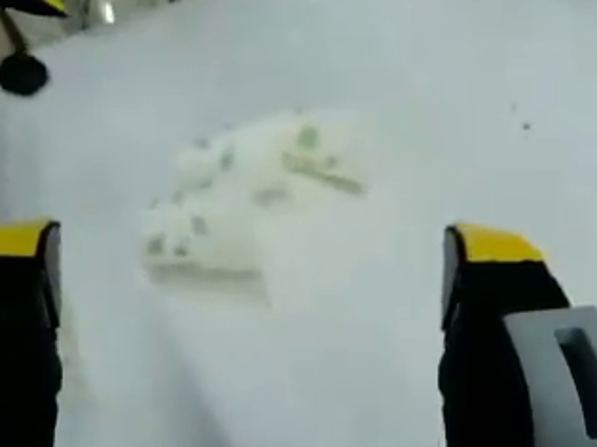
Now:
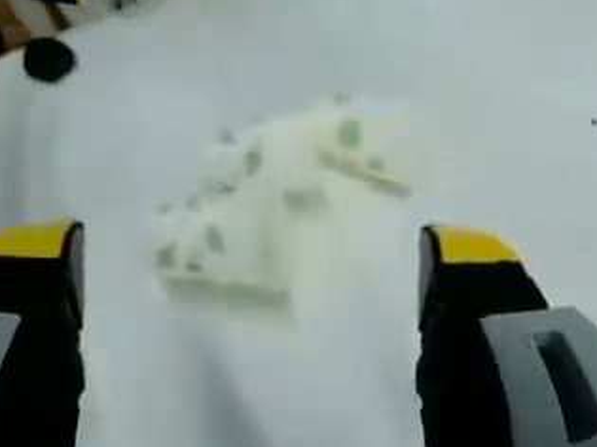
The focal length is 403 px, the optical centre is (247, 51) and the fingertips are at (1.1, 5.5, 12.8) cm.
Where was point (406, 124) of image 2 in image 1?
[360, 128]
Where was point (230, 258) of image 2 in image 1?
[214, 244]
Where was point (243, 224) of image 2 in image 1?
[222, 215]
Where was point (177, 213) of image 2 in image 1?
[163, 207]
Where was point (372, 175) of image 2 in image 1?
[329, 174]
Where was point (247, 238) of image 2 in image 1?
[227, 227]
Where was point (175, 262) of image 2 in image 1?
[164, 249]
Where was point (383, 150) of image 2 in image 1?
[340, 152]
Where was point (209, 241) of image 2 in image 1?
[195, 230]
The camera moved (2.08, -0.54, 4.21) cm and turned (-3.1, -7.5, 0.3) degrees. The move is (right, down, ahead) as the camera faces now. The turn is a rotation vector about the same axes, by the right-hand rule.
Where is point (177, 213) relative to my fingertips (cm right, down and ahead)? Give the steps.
Match in image 1: (163, 207)
Lens distortion: large, but it mostly cancels out here
Corrected for the turn = (163, 207) rotated by (3.1, 7.5, -0.3) degrees = (219, 180)
Shift in x = 219 − 177 = 42 px
Pixels from centre = 219 − 247 = -28 px
Depth = (focal length × move right − pixels from centre × move ahead) ÷ shift = (403 × 2.08 − (-28) × 4.21) ÷ 42 = (838.24 − (-117.88)) ÷ 42 = 956.12 ÷ 42 = 22.8 cm
Right of the camera ≈ -4.3 cm
Down from the camera ≈ 9.9 cm
Offset = (right, down, depth) − fingertips = (-4.3, 9.9, 22.8) − (1.1, 5.5, 12.8) = (-5.4, 4.4, 10.0) cm
Would closing now pinch that exact spot? no
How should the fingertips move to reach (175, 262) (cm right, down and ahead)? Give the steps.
Match in image 1: (164, 249)
Lens distortion: large, but it mostly cancels out here
Corrected for the turn = (164, 249) rotated by (3.1, 7.5, -0.3) degrees = (220, 220)
Shift in x = 220 − 175 = 45 px
Pixels from centre = 220 − 247 = -27 px
Depth = (focal length × move right − pixels from centre × move ahead) ÷ shift = (403 × 2.08 − (-27) × 4.21) ÷ 45 = (838.24 − (-113.67)) ÷ 45 = 951.91 ÷ 45 = 21.2 cm
Right of the camera ≈ -4.3 cm
Down from the camera ≈ 12.5 cm
Offset = (right, down, depth) − fingertips = (-4.3, 12.5, 21.2) − (1.1, 5.5, 12.8) = (-5.4, 7.0, 8.4) cm
Would closing now pinch that exact spot? no
